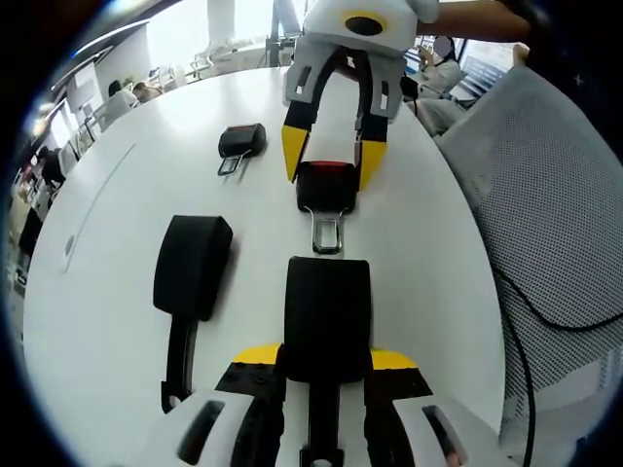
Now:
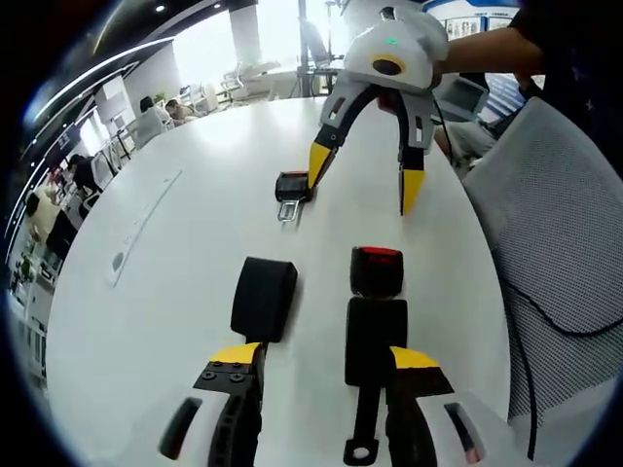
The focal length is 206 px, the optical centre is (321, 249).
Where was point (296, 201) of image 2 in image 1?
[240, 155]
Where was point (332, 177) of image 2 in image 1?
hidden
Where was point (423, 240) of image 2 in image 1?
[392, 195]
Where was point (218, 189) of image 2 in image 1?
[165, 155]
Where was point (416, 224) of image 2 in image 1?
[382, 177]
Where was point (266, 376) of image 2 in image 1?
[199, 364]
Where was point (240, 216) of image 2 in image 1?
[182, 178]
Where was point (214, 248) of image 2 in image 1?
[152, 215]
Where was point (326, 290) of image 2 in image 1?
[268, 252]
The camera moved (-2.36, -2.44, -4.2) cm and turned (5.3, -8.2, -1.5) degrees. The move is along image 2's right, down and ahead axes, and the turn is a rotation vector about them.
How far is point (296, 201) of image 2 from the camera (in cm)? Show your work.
In image 1: (240, 155)
Lens distortion: too large to triangulate
Estimated depth: about 26.0 cm
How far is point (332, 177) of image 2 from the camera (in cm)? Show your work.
In image 1: hidden, so can't triangulate
Estimated depth: about 29.9 cm
